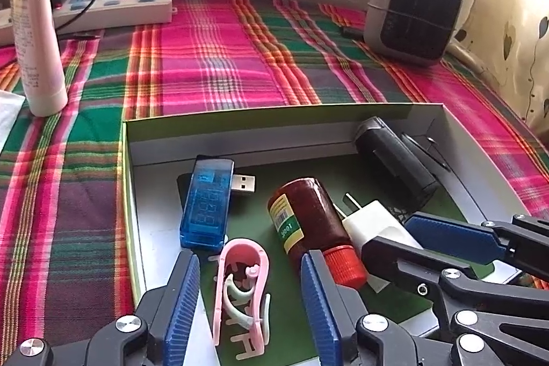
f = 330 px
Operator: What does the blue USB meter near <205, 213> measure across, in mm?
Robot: 21 mm.
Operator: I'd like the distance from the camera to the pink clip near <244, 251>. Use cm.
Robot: 14.7 cm.
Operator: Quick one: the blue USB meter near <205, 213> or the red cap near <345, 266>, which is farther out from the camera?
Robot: The blue USB meter.
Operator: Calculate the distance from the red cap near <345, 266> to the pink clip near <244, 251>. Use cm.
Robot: 4.6 cm.
